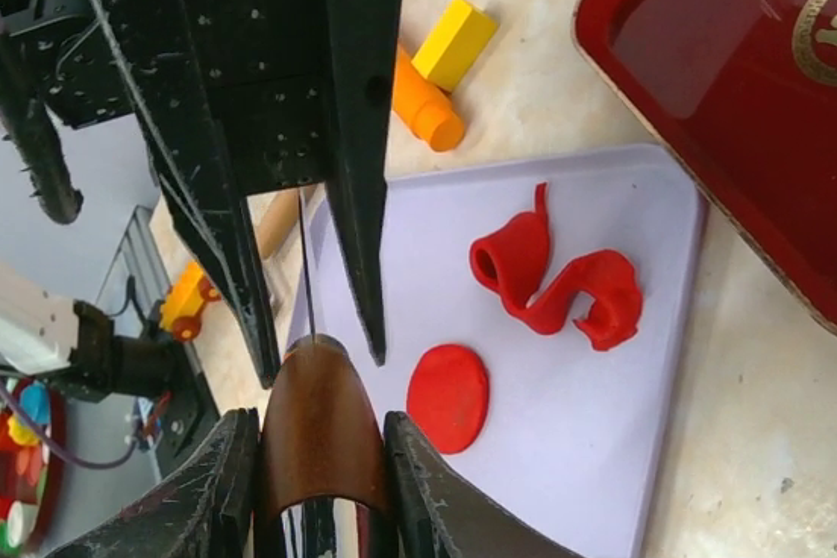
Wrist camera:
Between the small yellow block at (464, 29) and the neatly round red dough disc at (448, 401), the distance is 0.23 metres.
For the small yellow block at (464, 29), the width is 0.03 metres.
Looking through the camera, the neatly round red dough disc at (448, 401) is about 0.39 metres away.
